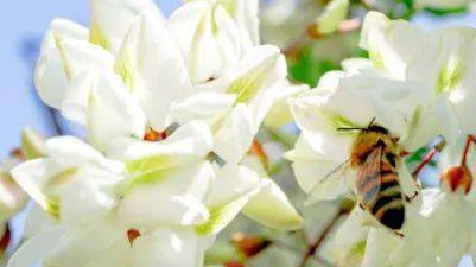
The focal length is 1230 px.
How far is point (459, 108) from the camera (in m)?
0.168
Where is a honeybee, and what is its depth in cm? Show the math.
Position in the image: (379, 176)
Edges: (367, 126), (392, 230)
Size in the image = sqrt((392 - 367)**2 + (230 - 126)**2) = 107 px
Real size ~ 1.4 cm
Distance from the camera = focal length * real size / size in the image = 1230 * 1.4 / 107 = 16.1 cm
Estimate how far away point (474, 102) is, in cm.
16.7
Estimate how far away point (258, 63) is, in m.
0.165
